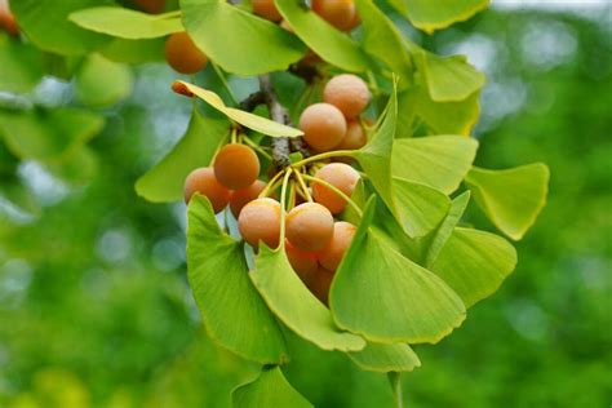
the green leaf seen at (229, 291) size along longest axis: 3 inches.
camera depth of the round fruit seen at (261, 222): 27 inches.
the round fruit seen at (261, 222) span across: 1 inch.
spatial distance the ginkgo fruit seen at (337, 181) to the green leaf seen at (229, 291): 3 inches.
object width the ginkgo fruit seen at (337, 181): 1 inch.
